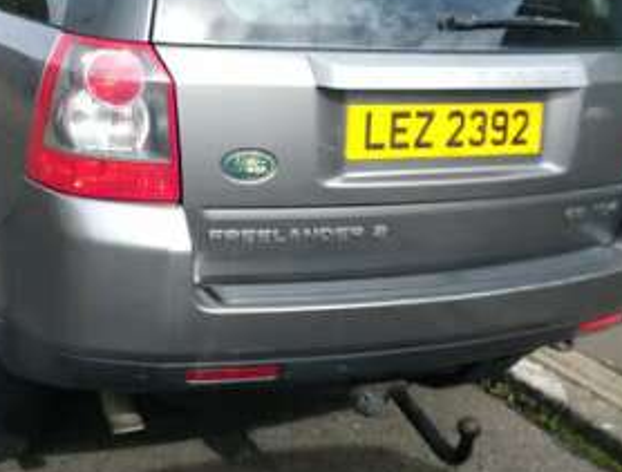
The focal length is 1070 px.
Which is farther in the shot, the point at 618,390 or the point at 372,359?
the point at 618,390

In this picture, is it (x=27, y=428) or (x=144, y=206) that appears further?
(x=27, y=428)

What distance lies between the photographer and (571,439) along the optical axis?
3.87m

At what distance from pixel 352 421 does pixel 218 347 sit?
1.35 m

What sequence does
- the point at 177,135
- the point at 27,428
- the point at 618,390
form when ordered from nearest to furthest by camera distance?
the point at 177,135 → the point at 27,428 → the point at 618,390

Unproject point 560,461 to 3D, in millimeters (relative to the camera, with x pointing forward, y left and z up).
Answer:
(3699, -812, -739)

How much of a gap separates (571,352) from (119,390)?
7.88 feet

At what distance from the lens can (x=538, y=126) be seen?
2859 millimetres

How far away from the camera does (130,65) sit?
7.66ft

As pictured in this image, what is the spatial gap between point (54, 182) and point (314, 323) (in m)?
0.69

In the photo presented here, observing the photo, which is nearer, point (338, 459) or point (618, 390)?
point (338, 459)

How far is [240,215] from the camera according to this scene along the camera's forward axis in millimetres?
2463

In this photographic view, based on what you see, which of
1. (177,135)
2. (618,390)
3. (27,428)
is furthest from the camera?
(618,390)

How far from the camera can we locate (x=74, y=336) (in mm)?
2422

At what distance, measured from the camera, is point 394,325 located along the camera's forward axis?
2.69 m

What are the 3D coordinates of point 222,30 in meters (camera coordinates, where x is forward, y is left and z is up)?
(2.43, 0.20, 0.47)

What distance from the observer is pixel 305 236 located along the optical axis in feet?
8.37

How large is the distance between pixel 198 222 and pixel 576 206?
1151mm

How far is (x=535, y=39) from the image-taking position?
287 centimetres

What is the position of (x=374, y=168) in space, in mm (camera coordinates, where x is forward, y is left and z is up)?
(2600, -151, 164)

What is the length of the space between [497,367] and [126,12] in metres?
1.75

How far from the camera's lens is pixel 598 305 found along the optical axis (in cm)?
311

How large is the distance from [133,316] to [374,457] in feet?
4.58
